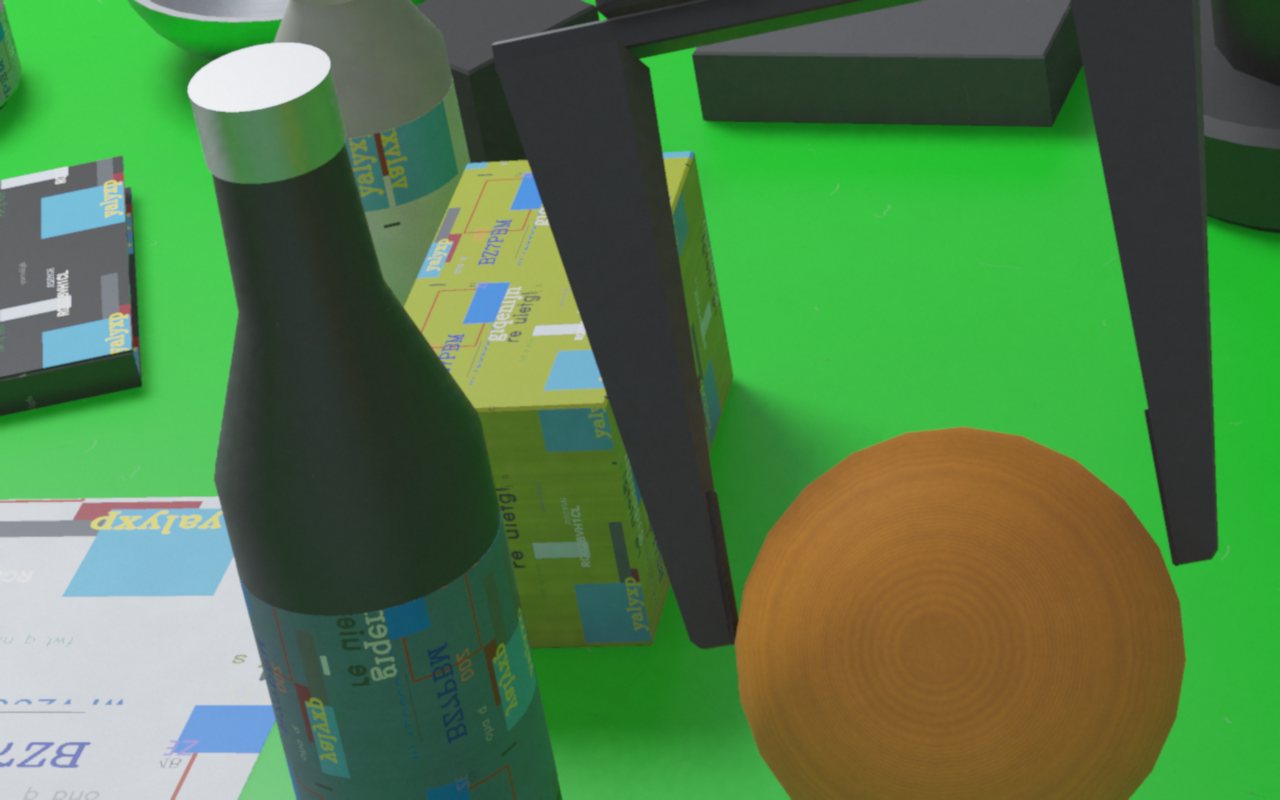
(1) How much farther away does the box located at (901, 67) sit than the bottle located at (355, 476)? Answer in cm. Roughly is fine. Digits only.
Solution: 40
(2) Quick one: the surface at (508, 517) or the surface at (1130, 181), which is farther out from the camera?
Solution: surface at (508, 517)
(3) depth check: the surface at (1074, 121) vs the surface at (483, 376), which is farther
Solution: surface at (1074, 121)
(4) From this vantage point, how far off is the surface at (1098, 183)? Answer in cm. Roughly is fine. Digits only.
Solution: 120
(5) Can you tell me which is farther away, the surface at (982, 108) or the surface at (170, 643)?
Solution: surface at (982, 108)
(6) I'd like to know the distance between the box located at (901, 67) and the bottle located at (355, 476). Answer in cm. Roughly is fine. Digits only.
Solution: 44
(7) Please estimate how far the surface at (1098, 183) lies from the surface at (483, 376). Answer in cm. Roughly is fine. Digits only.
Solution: 27
